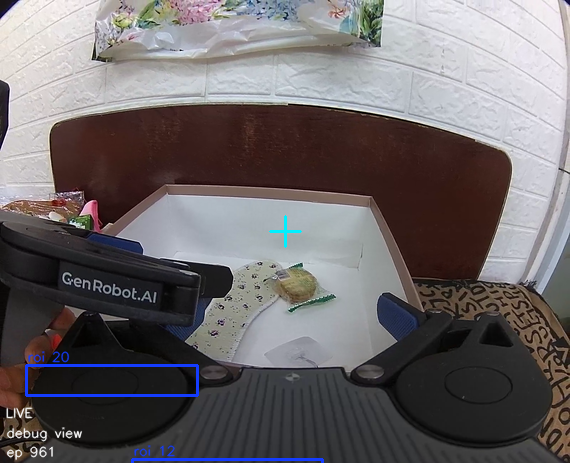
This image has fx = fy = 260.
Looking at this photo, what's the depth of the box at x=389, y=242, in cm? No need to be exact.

26

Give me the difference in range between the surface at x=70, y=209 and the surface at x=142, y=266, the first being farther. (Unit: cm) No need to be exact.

28

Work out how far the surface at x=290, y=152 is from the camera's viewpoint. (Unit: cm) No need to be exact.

34

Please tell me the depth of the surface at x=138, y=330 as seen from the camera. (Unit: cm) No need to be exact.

7

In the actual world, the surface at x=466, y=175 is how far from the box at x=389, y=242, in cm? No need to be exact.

20

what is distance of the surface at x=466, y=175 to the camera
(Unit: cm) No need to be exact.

33

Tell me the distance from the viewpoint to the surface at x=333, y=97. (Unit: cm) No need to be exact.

34

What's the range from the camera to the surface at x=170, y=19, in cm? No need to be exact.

27

